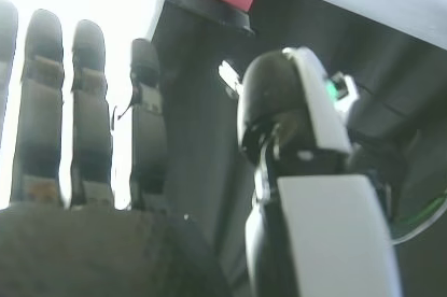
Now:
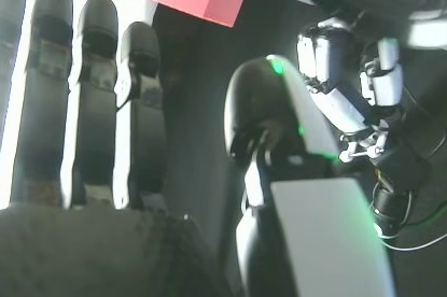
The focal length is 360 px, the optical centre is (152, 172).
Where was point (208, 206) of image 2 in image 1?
[207, 199]
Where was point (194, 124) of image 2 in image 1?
[198, 116]
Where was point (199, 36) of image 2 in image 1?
[209, 26]
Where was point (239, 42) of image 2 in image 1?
[249, 35]
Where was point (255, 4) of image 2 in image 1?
out of view
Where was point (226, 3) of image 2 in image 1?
out of view
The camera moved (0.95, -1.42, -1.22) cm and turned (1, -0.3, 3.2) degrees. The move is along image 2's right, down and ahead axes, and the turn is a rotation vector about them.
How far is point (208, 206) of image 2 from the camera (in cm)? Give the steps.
In image 1: (207, 199)
Lens distortion: small
Corrected for the turn = (207, 199) rotated by (-1, 0.3, -3.2) degrees = (211, 202)
Disparity in y = 202 - 206 = -4 px, too small to triangulate
Depth by eye ~ 133.1 cm
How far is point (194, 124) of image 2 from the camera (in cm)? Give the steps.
In image 1: (198, 116)
Lens distortion: small
Corrected for the turn = (198, 116) rotated by (-1, 0.3, -3.2) degrees = (197, 120)
Disparity in y = 120 - 124 = -4 px, too small to triangulate
Depth by eye ~ 124.6 cm
